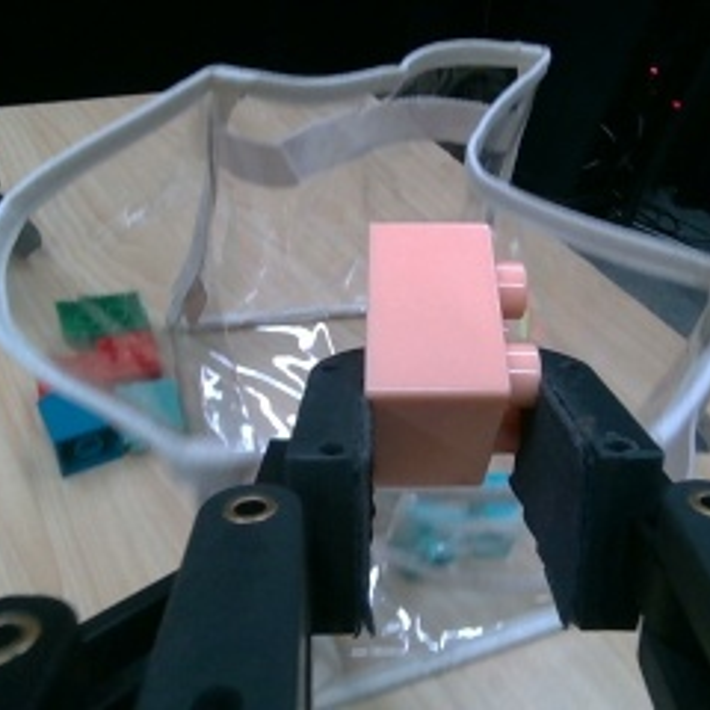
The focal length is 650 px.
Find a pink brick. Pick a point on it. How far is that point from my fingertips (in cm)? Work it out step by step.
Where the fingertips would meet: at (443, 392), depth: about 11.2 cm
Pink brick: at (439, 356), depth: about 8.9 cm
Ahead = object depth - fingertip depth = 8.9 - 11.2 = -2.3 cm
Right of the fingertips: about -0.2 cm
Down from the fingertips: about -0.6 cm
Straight-line distance = sqrt(ahead^2 + right^2 + down^2) = sqrt((-2.3)^2 + (-0.2)^2 + (-0.6)^2) = 2.4 cm
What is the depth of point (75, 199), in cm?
48.9
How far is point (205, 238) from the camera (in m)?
0.349
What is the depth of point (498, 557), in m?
0.348
